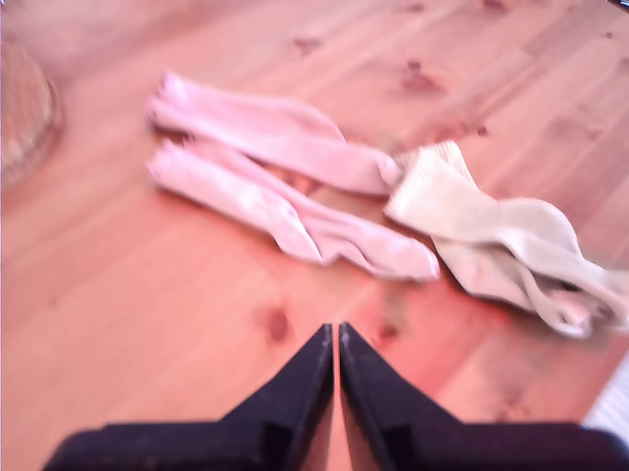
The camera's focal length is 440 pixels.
Is point <602, 120> nearer the camera than point <502, 311> is? True or false?
false
depth from camera for point <6, 172>
Report lengths in centimetres.
35.5 centimetres
Is point <429, 238> at less than 19 centimetres from the camera? True or false?
false
the camera and point <320, 23> more than 24 centimetres apart? True or false?
true
Give the depth of point <332, 21> relative to the camera. Report lengths in centimetres.
52.0 centimetres
For this image, determine the depth of point <45, 109>. Report lengths in centimetres.
38.2 centimetres
From point <332, 21>, how far is point <45, 109> in centimetres?
31.9 centimetres
What is the true 3D distance from point <429, 238> to point <602, 120> in centimetres?
27.2 centimetres
